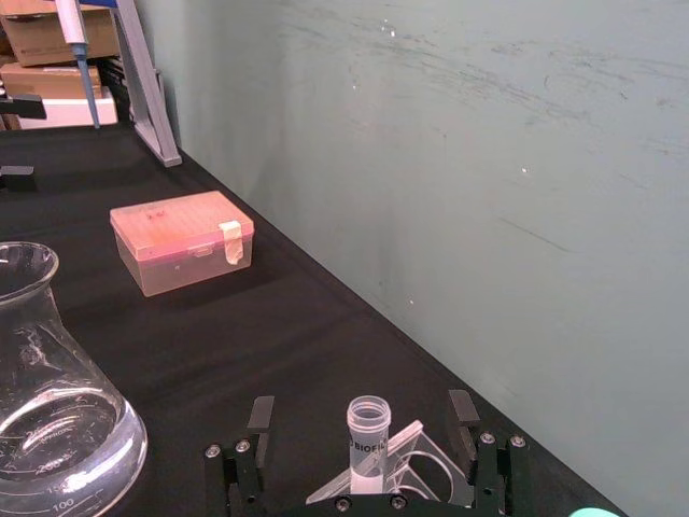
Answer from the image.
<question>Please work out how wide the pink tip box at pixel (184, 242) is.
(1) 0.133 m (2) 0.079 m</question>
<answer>(1)</answer>
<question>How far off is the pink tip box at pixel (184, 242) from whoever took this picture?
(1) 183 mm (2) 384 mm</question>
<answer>(2)</answer>
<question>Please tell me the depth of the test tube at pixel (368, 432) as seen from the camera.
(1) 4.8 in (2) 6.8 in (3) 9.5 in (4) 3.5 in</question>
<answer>(2)</answer>
